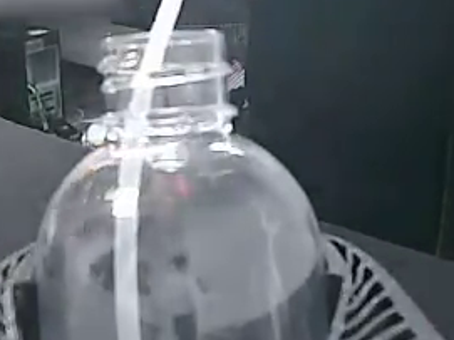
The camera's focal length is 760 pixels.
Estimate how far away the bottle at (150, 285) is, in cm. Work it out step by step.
Physical span ≈ 4.9 cm
Endpoints: (39, 292), (323, 275)
Span in pixels = √((323 − 39)² + (292 − 275)²) = 285 px
Distance = focal length × physical span / span in pixels = 760 × 4.9 / 285 = 13.1 cm
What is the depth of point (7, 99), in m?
2.146
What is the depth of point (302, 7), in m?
0.857
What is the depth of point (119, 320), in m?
0.123
